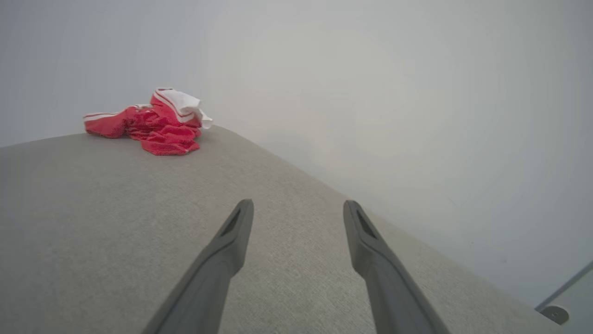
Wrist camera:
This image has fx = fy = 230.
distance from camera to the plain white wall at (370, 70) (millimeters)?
Around 506 millimeters.
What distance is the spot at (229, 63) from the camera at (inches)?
Around 29.8 inches.
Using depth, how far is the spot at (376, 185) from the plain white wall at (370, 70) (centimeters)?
Around 26.9 centimeters.
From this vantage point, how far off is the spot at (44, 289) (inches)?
Around 7.5 inches.
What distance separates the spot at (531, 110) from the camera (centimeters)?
Around 36.8 centimeters.
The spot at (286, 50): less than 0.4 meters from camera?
No.
